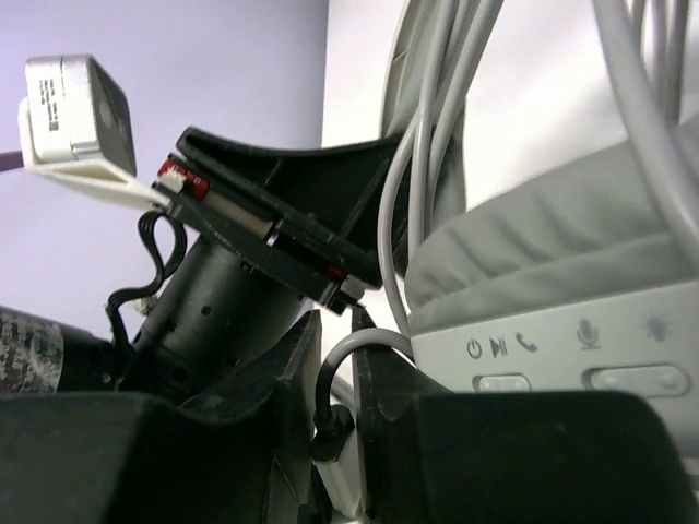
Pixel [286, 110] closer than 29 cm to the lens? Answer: No.
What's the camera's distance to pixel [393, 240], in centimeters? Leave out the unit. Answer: 19.0
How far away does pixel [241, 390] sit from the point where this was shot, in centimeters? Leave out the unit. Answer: 8.2
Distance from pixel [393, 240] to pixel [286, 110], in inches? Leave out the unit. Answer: 22.3
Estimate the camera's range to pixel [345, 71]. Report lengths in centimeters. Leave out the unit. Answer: 57.2
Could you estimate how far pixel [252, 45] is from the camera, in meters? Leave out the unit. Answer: 0.662
